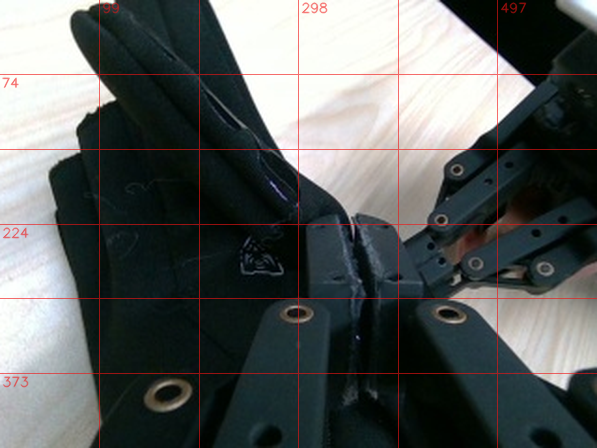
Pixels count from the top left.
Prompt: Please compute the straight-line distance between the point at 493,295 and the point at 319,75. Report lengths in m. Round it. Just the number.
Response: 0.17

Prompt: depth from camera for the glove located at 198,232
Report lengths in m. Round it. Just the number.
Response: 0.16

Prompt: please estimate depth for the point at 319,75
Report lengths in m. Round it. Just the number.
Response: 0.26

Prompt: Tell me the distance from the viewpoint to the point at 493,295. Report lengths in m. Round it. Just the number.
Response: 0.22

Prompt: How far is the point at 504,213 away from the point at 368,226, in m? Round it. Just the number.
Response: 0.09

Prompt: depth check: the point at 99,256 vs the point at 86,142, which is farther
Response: point at 86,142

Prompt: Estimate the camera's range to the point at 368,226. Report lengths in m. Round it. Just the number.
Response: 0.11

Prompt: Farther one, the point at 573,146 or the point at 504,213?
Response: point at 504,213

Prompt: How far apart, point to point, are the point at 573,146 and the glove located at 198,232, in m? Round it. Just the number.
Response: 0.14

